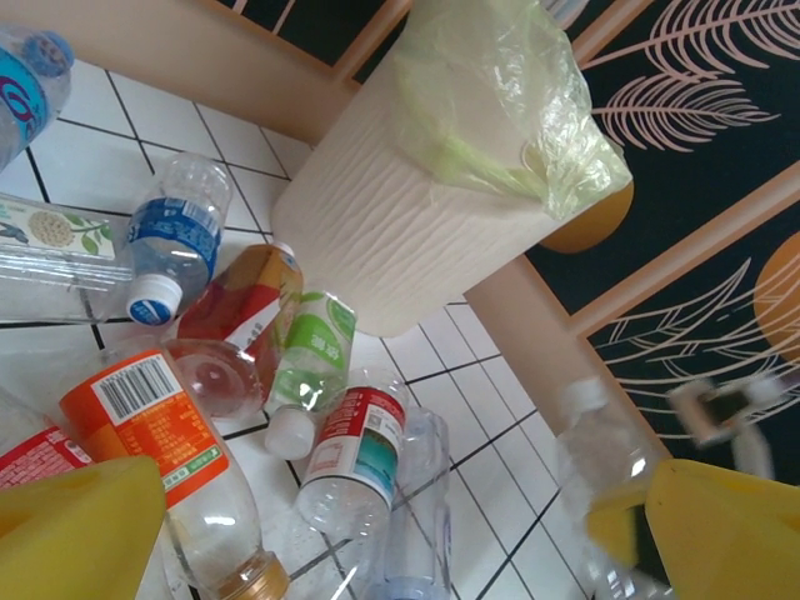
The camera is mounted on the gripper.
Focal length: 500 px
Q1. Poking the orange-label bottle at x=131, y=409 so it moves toward the image's vertical centre line: left or right side?
A1. left

Q2. After a top-bottom mirror of this image, would the blue-labelled bottle at x=176, y=228 sit in the right or left half?
A2. left

Q3. With a dark bar growing down from the image's top, would the orange-label bottle at x=131, y=409 stay uncovered longer than the blue-labelled bottle at x=176, y=228?
A3. yes

